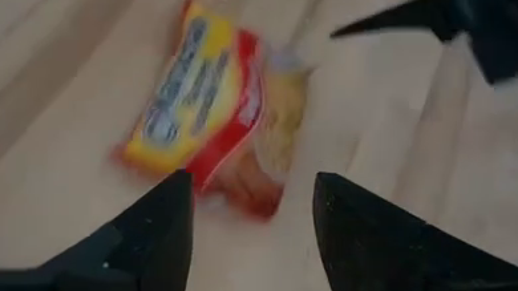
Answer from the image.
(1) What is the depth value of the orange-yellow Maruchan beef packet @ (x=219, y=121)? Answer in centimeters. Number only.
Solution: 28.6
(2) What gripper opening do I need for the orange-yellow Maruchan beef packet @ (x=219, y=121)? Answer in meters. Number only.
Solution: 0.102
